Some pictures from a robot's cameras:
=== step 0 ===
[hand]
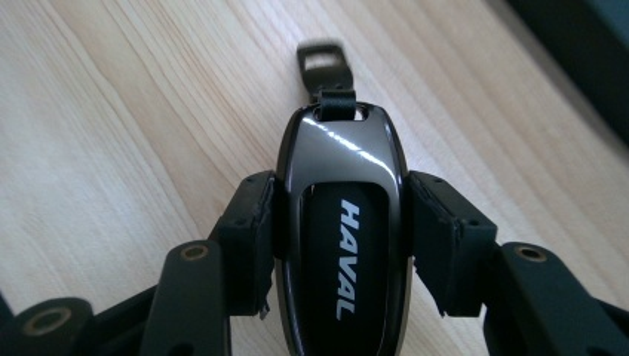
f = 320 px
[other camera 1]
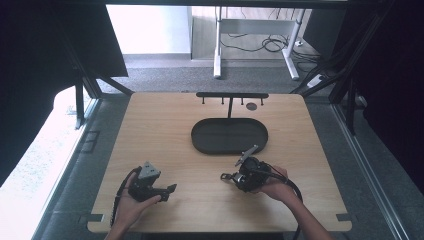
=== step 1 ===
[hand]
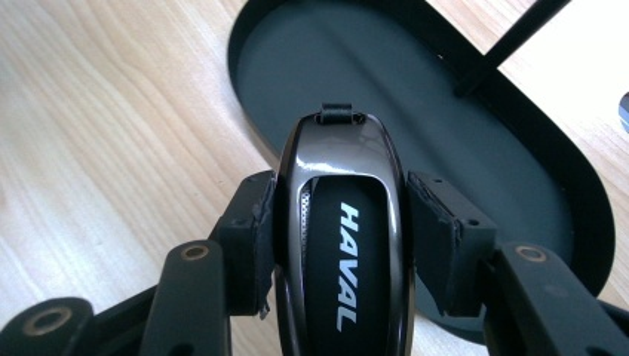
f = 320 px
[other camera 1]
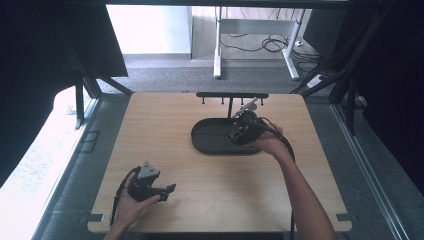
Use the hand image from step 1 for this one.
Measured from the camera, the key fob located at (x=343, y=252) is 8.7cm away.
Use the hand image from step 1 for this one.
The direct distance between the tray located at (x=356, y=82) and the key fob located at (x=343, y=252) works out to 18.9cm.
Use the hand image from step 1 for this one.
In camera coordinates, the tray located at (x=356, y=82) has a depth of 24.9cm.
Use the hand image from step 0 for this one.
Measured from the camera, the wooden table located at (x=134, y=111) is 14.9cm away.
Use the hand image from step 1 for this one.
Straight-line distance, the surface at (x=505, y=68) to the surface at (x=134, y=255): 31.0cm.
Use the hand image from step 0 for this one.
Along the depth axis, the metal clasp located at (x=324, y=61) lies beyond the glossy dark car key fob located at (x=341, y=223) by 6.1cm.
